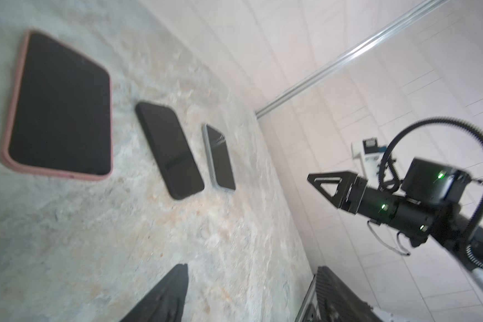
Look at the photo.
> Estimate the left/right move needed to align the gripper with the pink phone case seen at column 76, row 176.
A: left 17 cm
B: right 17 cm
A
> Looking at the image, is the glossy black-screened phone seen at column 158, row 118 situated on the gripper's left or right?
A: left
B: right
A
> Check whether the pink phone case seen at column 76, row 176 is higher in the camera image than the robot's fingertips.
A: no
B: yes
B
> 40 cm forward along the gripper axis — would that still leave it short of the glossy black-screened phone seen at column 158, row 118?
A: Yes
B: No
B
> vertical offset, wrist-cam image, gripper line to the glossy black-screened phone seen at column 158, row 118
Up 2 cm
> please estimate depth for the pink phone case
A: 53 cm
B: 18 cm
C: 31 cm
B
